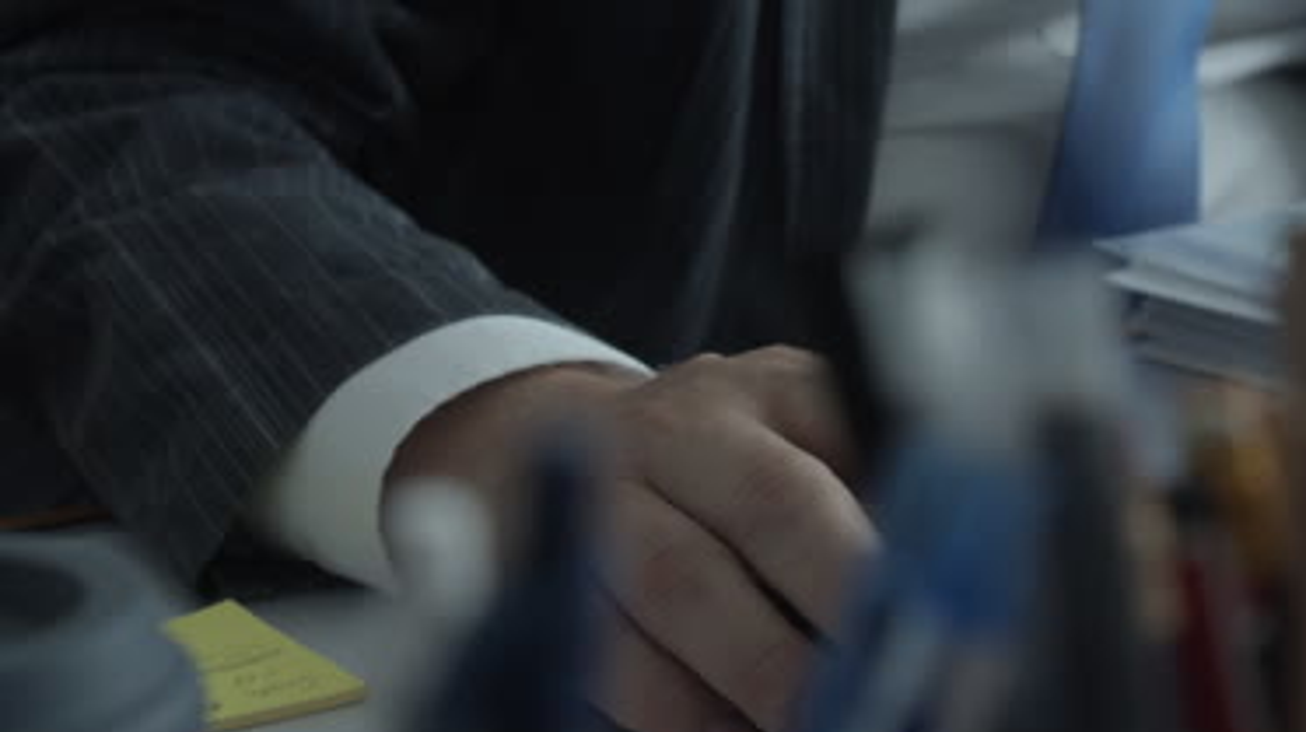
The white shirt cuff is at a depth of 1083 millimetres.
The 3D distance between the yellow sticky note located at 257,670 and the white shirt cuff located at 383,422 comes to 104 millimetres.
The yellow sticky note lies at roughly 1006 millimetres from the camera.
From the viewpoint of this photo, pixel 264,369 is 1131 millimetres away.
